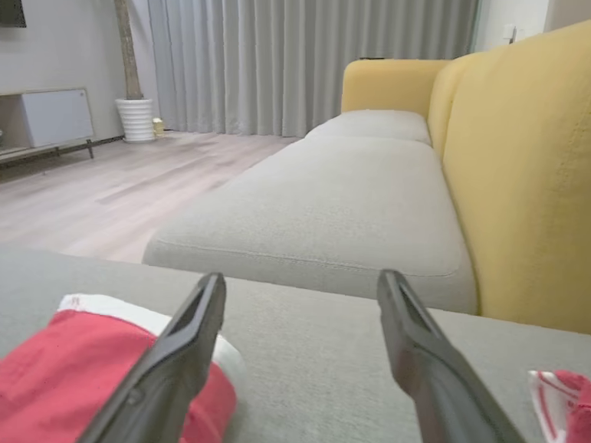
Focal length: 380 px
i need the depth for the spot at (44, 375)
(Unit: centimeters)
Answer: The estimated depth of the spot at (44, 375) from the camera is 21.0 cm.
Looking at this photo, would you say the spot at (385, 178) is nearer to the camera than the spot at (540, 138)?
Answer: No.
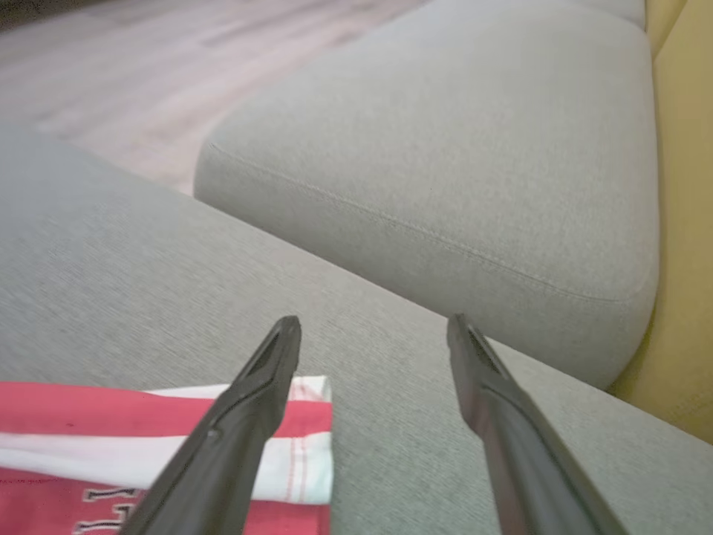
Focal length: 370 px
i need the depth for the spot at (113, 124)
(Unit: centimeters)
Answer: The estimated depth of the spot at (113, 124) from the camera is 119.1 cm.
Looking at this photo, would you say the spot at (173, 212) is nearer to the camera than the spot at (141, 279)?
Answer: No.
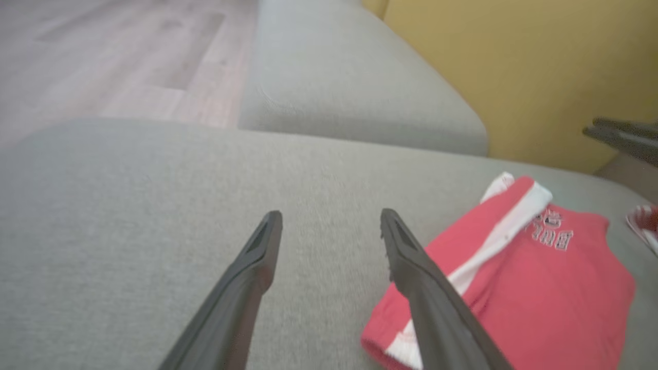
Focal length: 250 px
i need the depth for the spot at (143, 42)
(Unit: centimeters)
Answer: The estimated depth of the spot at (143, 42) from the camera is 120.4 cm.
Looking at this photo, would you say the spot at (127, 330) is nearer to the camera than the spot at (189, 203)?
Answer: Yes.
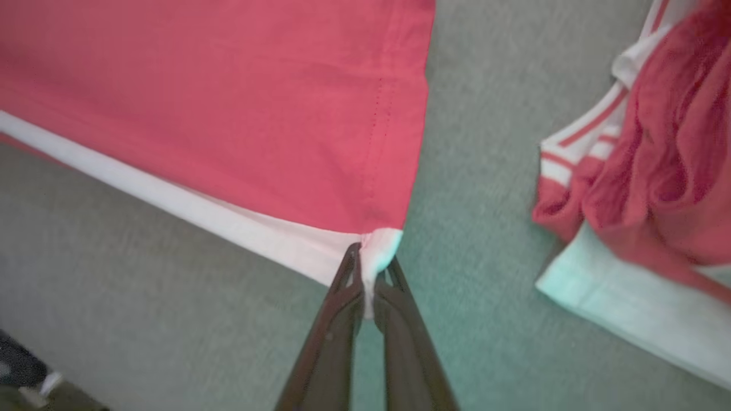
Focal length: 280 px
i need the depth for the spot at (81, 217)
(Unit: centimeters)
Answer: The estimated depth of the spot at (81, 217) from the camera is 13.3 cm.
